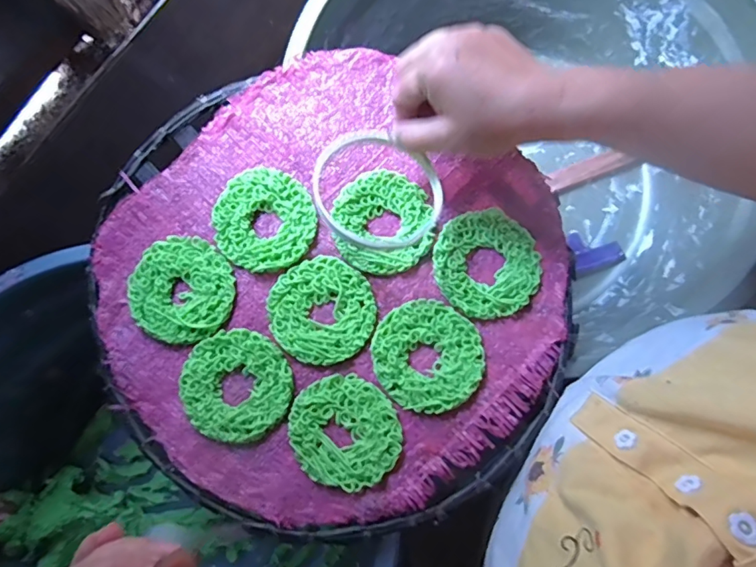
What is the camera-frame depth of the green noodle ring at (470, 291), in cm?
36.7
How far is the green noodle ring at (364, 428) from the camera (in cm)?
34.8
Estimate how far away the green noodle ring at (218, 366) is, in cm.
35.5
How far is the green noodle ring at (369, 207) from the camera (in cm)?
37.5
